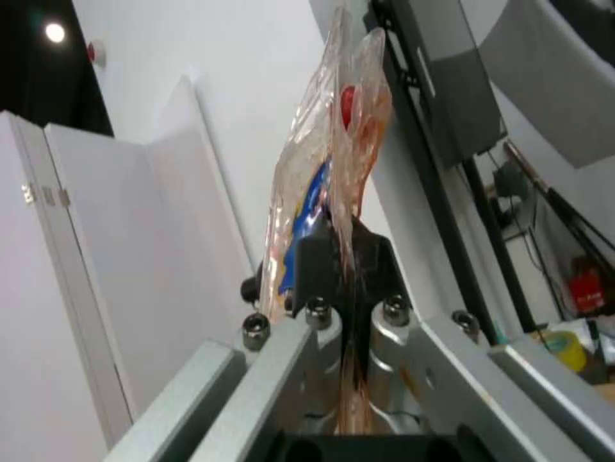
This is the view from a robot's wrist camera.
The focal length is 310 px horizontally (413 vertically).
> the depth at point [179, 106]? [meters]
Close to 1.192 m.
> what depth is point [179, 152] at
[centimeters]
Roughly 121.7 cm.
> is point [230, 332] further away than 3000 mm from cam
no
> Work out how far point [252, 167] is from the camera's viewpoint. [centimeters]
Looks like 106.8 cm.
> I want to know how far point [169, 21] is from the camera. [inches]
Roughly 47.5 in from the viewpoint.
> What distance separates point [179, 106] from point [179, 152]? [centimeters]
I'd say 12.9 cm.
